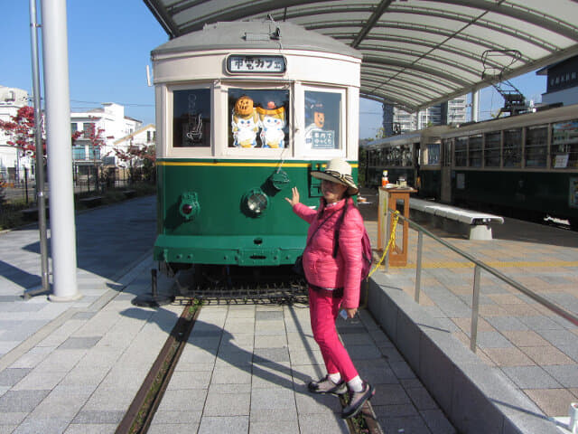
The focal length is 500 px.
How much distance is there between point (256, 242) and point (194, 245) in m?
0.72

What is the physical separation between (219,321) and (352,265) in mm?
2577

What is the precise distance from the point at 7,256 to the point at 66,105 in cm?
483

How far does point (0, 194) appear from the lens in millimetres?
14688

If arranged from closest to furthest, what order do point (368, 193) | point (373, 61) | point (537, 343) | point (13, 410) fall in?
point (13, 410) < point (537, 343) < point (373, 61) < point (368, 193)

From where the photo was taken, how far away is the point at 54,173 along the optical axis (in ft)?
19.2

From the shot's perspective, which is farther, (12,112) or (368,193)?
(12,112)

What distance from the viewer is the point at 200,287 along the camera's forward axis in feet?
21.8

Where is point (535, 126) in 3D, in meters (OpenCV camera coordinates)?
(5.80, -2.14, 11.68)

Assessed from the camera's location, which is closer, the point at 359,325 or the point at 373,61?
the point at 359,325

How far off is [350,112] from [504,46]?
9.72 meters

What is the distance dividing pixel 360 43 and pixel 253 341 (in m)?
12.9

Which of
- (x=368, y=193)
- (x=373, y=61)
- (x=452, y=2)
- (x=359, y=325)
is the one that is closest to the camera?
(x=359, y=325)

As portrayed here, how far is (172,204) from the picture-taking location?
5895 mm

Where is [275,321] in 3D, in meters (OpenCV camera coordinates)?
(-0.16, 1.16, 5.51)

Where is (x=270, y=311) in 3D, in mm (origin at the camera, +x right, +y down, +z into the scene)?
(-220, 1121, 5883)

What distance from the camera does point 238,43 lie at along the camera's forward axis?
569 centimetres

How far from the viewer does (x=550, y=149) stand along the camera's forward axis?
1109 centimetres

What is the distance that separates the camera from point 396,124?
27.0 m

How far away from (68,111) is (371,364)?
447 centimetres

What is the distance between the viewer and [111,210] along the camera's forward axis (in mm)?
18781

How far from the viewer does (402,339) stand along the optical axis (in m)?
4.59

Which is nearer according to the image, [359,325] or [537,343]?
[537,343]
